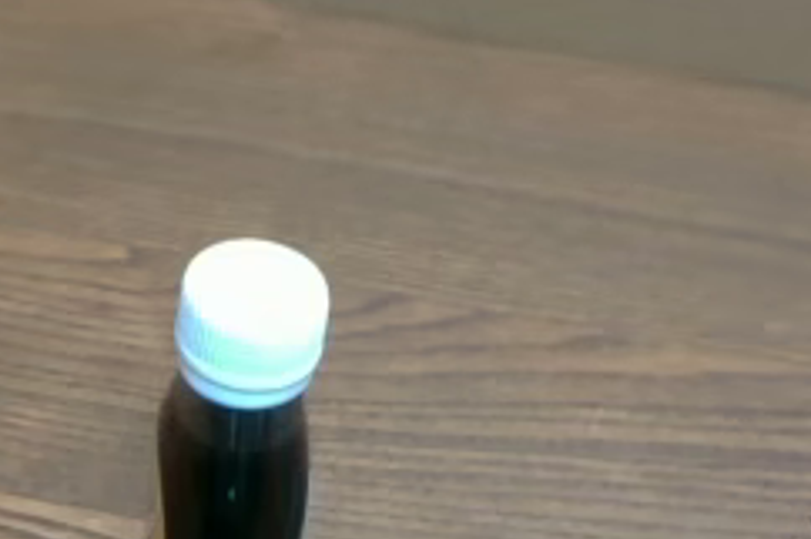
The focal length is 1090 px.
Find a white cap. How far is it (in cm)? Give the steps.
Pixel: (256, 282)
Edge pixels: (178, 314), (324, 334)
Size in pixels = √((324 - 178)² + (334 - 314)²) = 147 px
Actual size ≈ 2.8 cm
Depth = focal length · actual size / size in pixels = 1090 · 2.8 / 147 = 20.8 cm
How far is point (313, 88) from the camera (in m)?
0.53
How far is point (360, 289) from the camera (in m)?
0.40
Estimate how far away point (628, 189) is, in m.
0.49
